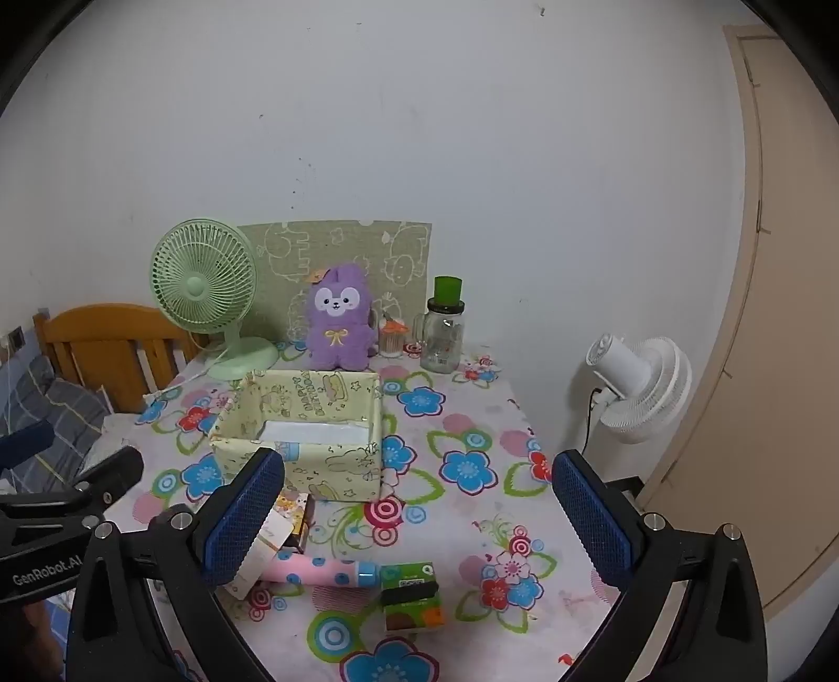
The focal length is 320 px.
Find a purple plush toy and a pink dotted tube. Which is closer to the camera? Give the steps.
Purple plush toy: at (339, 337), depth ~ 61.7 cm
Pink dotted tube: at (298, 569), depth ~ 25.5 cm
Comparison: 25.5 < 61.7
Closer to the camera: pink dotted tube
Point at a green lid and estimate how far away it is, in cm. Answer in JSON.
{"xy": [447, 287], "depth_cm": 59.2}
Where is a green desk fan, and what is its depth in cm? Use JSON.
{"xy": [202, 275], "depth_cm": 43.9}
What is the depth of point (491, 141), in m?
0.569
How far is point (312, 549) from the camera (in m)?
0.299
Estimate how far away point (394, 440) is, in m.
0.474
